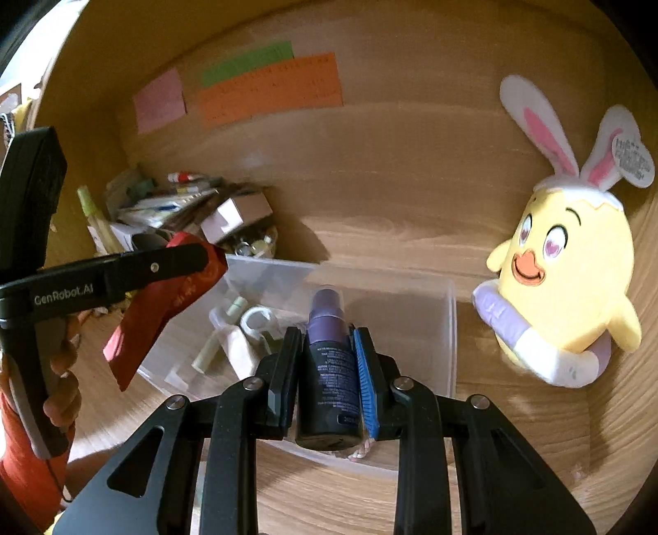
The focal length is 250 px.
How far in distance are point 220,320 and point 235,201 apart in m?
0.142

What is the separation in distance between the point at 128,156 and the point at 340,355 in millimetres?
583

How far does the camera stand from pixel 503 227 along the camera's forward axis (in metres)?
0.246

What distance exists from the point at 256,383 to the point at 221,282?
0.241 meters

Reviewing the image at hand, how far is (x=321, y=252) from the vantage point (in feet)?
1.216

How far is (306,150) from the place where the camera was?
0.927 feet

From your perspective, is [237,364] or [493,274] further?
[493,274]

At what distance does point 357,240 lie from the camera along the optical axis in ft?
1.112

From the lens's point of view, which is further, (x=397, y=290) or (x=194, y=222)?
(x=194, y=222)

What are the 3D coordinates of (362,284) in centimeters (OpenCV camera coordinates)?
(3.5, 1.1, 23.3)

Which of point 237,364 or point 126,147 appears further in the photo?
point 126,147

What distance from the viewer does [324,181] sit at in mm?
301

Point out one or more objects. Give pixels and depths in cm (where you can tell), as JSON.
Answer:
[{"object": "clear plastic bin", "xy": [450, 329]}, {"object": "dark purple bottle", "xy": [329, 371], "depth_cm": 9.2}]

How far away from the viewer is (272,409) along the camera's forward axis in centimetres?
7.0

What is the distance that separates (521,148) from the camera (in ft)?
0.598

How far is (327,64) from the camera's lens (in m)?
0.204

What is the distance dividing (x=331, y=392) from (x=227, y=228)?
26.8cm

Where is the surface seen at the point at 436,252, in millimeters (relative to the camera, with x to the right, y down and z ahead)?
(145, -26, 306)
